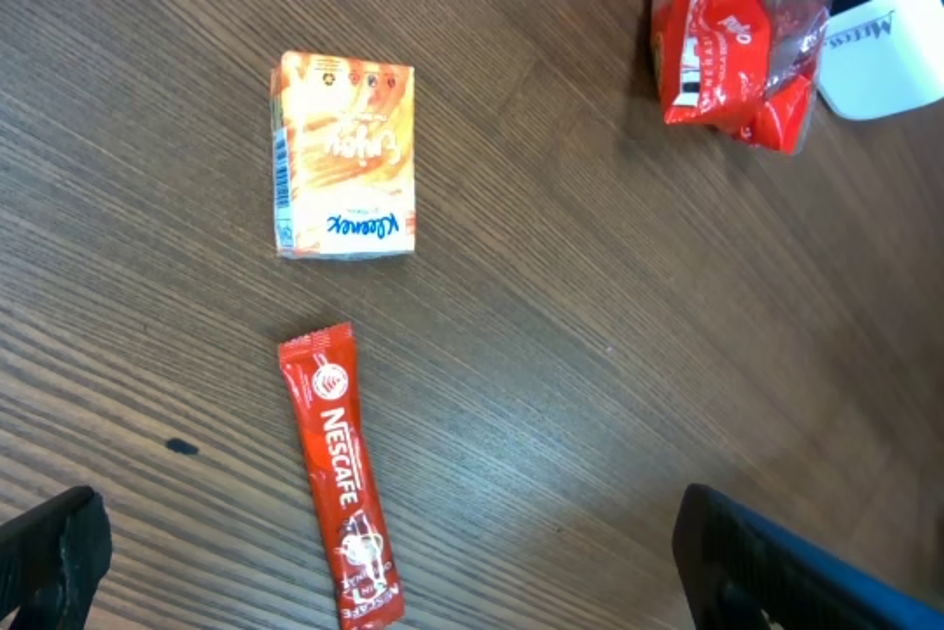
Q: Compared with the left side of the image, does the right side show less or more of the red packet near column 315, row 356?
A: Less
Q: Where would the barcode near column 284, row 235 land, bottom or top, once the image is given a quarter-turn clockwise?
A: Top
